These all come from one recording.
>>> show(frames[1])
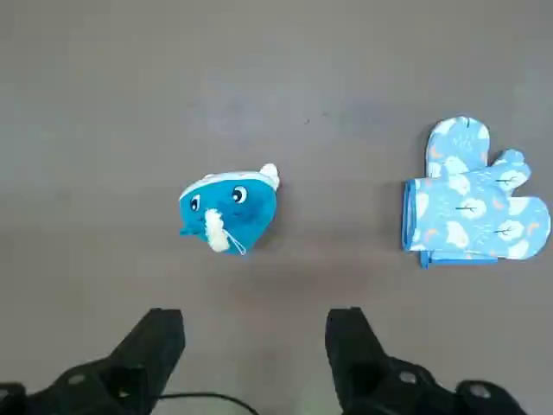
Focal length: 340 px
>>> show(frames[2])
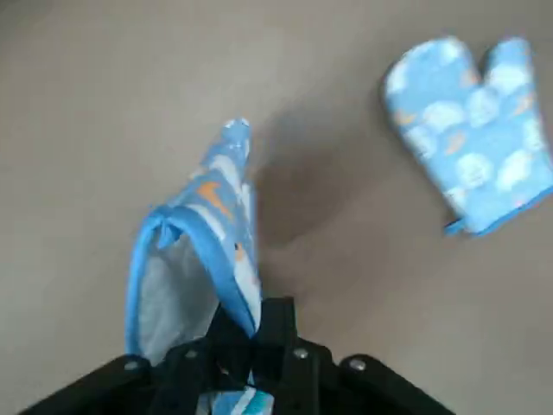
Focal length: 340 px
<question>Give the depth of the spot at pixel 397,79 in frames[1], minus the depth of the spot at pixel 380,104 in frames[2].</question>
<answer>16.0 cm</answer>
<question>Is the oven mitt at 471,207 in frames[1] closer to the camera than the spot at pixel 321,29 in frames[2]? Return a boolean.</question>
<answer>false</answer>
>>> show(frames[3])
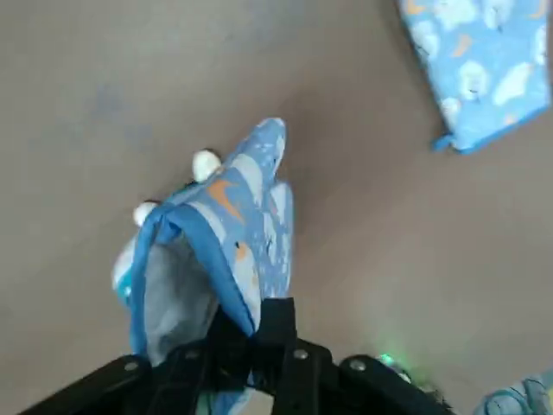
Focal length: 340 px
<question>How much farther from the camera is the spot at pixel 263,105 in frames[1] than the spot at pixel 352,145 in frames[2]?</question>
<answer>15.7 cm</answer>
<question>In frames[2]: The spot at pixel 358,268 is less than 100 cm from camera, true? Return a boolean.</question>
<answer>true</answer>
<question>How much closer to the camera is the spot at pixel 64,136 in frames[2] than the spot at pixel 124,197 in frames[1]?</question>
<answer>20.3 cm</answer>
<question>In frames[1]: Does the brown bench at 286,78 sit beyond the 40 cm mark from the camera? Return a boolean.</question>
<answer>true</answer>
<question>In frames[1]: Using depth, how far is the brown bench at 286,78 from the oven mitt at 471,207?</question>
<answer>roughly 39.1 cm</answer>
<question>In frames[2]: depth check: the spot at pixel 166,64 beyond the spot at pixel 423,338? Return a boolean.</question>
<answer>false</answer>
